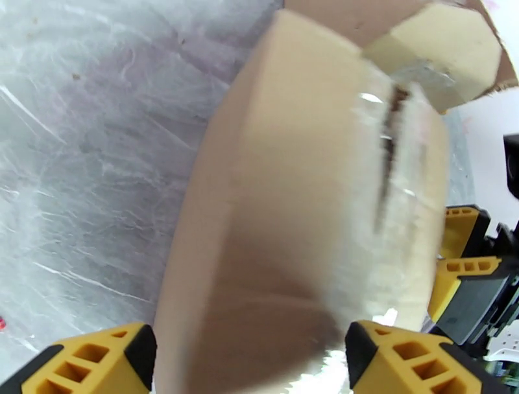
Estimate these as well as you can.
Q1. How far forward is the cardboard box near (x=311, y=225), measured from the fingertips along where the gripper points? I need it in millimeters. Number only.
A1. 25

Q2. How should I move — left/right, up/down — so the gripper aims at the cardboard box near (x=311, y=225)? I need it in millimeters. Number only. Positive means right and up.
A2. [+18, +33]

